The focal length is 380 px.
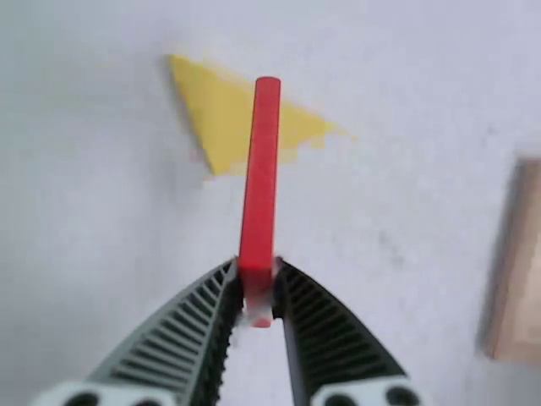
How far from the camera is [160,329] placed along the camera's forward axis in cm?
9.4

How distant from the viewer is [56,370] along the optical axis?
9.29 inches

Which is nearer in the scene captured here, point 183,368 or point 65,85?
point 183,368

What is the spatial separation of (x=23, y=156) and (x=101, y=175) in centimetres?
4.2

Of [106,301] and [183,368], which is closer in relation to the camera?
[183,368]

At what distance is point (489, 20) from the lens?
17.2cm

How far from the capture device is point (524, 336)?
0.22 m

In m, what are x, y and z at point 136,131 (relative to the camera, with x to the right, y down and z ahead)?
(-0.063, -0.034, 0.194)

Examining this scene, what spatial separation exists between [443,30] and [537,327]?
0.557 ft

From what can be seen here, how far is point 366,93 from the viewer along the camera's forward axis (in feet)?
0.60

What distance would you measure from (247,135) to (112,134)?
69 millimetres

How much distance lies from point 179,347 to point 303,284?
0.04m

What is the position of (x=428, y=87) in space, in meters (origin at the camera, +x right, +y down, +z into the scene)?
(0.079, -0.052, 0.182)

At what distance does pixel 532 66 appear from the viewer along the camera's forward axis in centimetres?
17.5

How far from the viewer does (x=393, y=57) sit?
0.18 meters

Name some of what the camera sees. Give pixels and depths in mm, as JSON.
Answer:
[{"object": "white table", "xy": [101, 254], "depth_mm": 214}, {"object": "wooden tray", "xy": [516, 271], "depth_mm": 205}, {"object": "yellow triangle", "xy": [224, 119], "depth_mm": 187}]

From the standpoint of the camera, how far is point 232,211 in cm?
20.3

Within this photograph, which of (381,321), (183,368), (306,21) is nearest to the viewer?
(183,368)
